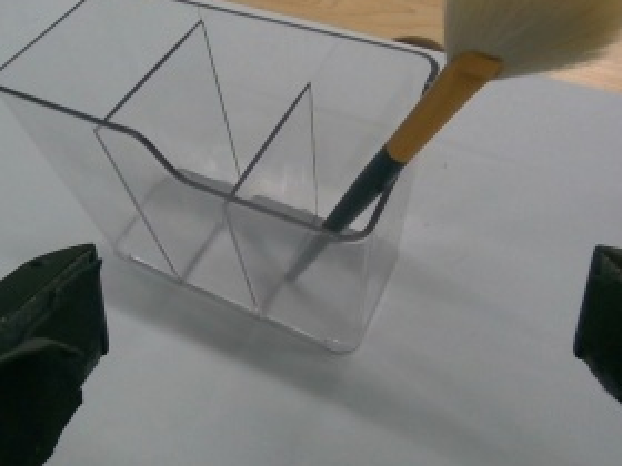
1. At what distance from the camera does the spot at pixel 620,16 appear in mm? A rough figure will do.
Depth: 74 mm.
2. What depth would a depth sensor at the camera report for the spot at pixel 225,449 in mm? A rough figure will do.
I'd estimate 180 mm.
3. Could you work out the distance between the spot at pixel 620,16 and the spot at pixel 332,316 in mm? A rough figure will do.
That's roughly 125 mm.
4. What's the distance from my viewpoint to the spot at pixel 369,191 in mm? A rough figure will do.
Estimated at 133 mm.
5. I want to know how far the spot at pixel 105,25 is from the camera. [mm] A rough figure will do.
Roughly 177 mm from the viewpoint.
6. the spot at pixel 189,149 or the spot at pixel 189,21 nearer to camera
The spot at pixel 189,21 sits closer.
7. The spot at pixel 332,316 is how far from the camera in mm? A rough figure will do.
The depth is 175 mm.
